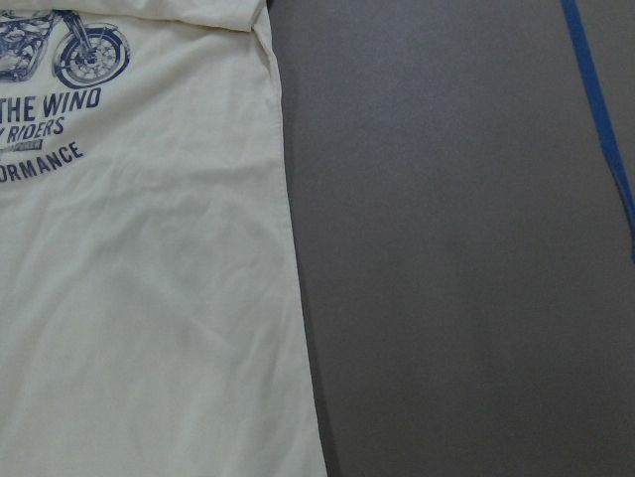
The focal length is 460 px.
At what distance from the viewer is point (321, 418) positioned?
23.8cm

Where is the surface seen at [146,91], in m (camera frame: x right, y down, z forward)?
(-0.112, -0.094, 0.297)

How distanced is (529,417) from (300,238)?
6.01 inches

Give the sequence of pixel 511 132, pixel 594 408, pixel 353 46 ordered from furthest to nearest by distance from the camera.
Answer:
pixel 353 46
pixel 511 132
pixel 594 408

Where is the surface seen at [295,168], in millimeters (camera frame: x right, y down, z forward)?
(-14, -42, 278)

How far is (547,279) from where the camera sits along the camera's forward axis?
0.253 meters

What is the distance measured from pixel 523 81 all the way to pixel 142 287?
10.32 inches

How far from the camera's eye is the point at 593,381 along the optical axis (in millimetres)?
237

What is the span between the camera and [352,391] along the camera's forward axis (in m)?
0.241

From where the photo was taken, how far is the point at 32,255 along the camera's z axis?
10.44 inches

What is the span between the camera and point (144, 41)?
0.309 meters

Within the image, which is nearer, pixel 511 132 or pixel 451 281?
pixel 451 281

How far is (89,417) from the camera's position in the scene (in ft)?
0.790

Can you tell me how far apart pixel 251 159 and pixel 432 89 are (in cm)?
12.1

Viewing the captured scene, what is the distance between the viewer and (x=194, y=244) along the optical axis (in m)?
0.267

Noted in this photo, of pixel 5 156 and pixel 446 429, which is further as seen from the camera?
pixel 5 156

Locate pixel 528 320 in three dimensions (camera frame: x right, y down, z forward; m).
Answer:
(0.113, 0.045, 0.247)

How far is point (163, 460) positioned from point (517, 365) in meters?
0.189

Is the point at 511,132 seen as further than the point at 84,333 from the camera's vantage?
Yes

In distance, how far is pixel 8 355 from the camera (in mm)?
249

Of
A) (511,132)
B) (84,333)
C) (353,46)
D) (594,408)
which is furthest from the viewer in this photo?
(353,46)

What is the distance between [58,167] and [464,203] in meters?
0.248

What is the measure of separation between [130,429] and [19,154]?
0.177 metres
